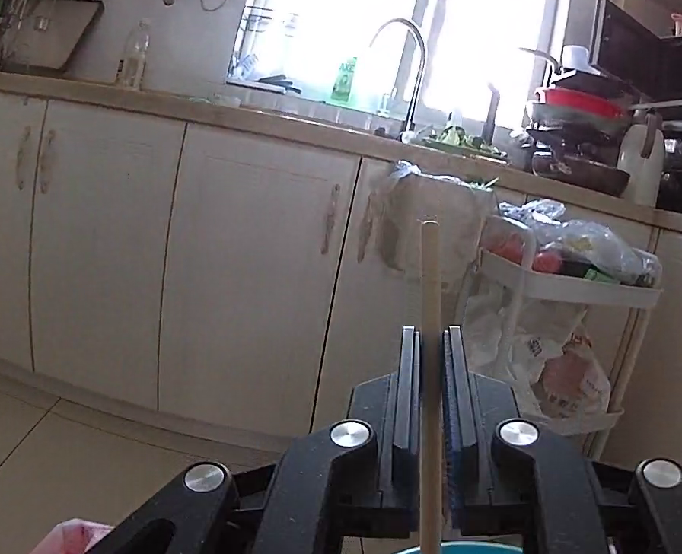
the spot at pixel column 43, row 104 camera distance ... 86 centimeters
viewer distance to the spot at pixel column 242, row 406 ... 106 centimeters
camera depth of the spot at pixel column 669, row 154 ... 110 centimeters
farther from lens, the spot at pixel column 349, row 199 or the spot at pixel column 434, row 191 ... the spot at pixel column 349, row 199
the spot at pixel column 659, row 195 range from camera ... 113 centimeters
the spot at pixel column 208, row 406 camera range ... 106 centimeters
